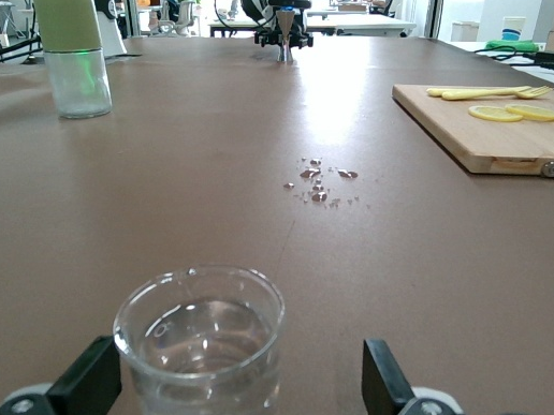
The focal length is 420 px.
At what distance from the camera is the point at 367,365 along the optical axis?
5.67 inches

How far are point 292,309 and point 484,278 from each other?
0.367 feet

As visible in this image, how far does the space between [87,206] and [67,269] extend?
0.084 meters

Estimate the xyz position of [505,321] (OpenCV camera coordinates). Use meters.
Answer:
(0.111, 0.055, 0.204)

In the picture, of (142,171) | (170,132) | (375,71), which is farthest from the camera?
(375,71)

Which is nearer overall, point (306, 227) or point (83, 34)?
point (306, 227)

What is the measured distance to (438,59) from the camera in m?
1.050

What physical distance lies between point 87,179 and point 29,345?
200mm

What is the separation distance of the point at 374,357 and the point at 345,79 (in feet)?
2.372

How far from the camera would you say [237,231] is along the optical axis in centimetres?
28.2

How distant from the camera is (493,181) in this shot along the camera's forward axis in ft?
1.165

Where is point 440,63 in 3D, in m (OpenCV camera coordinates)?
(0.387, -0.341, 0.973)

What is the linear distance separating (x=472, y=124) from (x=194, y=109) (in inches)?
14.06

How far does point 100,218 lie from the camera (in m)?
0.297

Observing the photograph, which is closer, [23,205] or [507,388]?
[507,388]

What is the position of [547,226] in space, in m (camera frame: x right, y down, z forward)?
(0.186, 0.013, 0.287)

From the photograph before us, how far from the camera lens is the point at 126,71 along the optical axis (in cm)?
88.2

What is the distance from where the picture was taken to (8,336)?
19.3 cm

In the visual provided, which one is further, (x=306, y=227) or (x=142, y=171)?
(x=142, y=171)

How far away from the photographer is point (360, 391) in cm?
16.8

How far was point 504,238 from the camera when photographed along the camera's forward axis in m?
0.272

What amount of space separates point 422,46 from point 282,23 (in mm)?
596

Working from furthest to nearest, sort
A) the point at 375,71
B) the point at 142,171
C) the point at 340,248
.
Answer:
1. the point at 375,71
2. the point at 142,171
3. the point at 340,248
